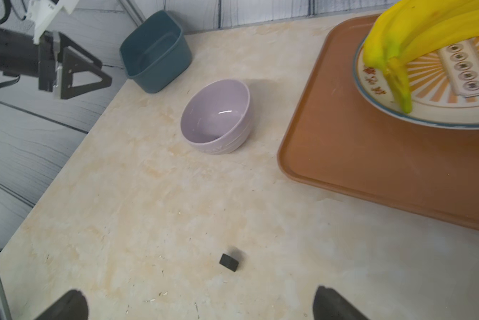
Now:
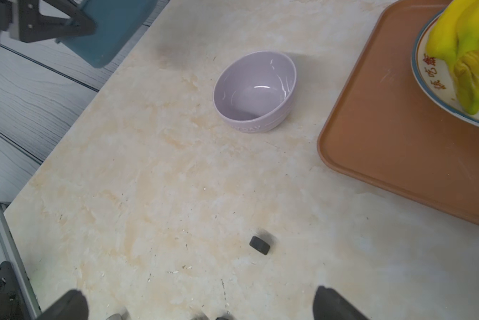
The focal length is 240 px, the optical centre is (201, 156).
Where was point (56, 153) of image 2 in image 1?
[47, 195]
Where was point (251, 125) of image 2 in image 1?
[213, 146]
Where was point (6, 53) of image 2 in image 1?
[1, 107]
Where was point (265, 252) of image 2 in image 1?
[234, 269]
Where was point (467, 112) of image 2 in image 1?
[404, 112]
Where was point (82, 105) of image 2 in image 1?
[72, 147]
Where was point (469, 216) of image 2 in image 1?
[420, 209]
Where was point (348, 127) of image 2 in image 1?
[305, 138]
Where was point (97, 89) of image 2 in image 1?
[86, 131]
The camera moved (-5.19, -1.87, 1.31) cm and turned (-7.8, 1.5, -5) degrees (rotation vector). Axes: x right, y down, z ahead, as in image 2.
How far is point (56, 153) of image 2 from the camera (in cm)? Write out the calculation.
In image 1: (47, 195)
Lens distortion: small
Without the rotation = (47, 195) rotated by (7.8, -1.5, 5) degrees = (38, 149)
Shift in x = 38 − 56 = -18 px
Pixels from centre = 38 − 201 = -163 px
Depth = (focal length × move right − pixels from centre × move ahead) / shift = (240 × (-5.19) − (-163) × 1.31) / (-18) = (-1245.6 − (-213.53)) / (-18) = -1032.07 / (-18) = 57.3 cm
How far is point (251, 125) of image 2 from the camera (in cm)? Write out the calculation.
In image 1: (213, 146)
Lens distortion: small
Without the rotation = (213, 146) rotated by (7.8, -1.5, 5) degrees = (209, 114)
Shift in x = 209 − 251 = -42 px
Pixels from centre = 209 − 201 = 8 px
Depth = (focal length × move right − pixels from centre × move ahead) / shift = (240 × (-5.19) − 8 × 1.31) / (-42) = (-1245.6 − 10.48) / (-42) = -1256.08 / (-42) = 29.9 cm
